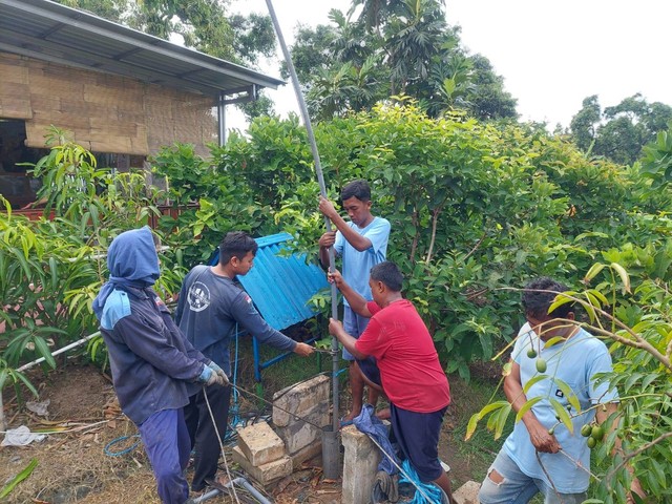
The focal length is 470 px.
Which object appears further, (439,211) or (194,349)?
(439,211)

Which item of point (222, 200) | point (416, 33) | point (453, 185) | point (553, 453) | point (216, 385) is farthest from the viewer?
point (416, 33)

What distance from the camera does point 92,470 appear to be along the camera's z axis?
335cm

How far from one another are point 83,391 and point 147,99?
604 centimetres

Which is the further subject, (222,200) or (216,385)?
(222,200)

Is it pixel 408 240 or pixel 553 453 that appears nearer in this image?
pixel 553 453

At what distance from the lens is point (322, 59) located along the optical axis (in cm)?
1953

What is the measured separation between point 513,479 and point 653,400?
4.60ft

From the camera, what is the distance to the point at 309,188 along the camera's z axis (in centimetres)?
458

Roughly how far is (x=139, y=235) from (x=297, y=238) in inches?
66.3

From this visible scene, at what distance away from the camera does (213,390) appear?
10.5 feet

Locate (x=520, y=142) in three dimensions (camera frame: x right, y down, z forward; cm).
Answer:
(242, -144, 614)

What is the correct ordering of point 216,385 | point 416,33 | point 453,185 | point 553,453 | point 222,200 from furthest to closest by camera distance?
point 416,33, point 222,200, point 453,185, point 216,385, point 553,453

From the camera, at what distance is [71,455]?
347 centimetres

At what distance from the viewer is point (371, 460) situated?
3.08m

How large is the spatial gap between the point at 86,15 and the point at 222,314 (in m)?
5.45

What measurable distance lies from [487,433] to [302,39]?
20.3 metres

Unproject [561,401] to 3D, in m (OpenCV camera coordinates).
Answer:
(1.10, 0.73, 2.28)

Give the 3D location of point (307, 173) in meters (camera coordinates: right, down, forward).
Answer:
(-0.34, -0.92, 5.49)

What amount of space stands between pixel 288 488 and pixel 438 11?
47.4 ft

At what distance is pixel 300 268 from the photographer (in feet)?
16.2

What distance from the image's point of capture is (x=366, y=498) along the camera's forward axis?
3094 millimetres

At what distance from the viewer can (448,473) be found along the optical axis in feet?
11.6
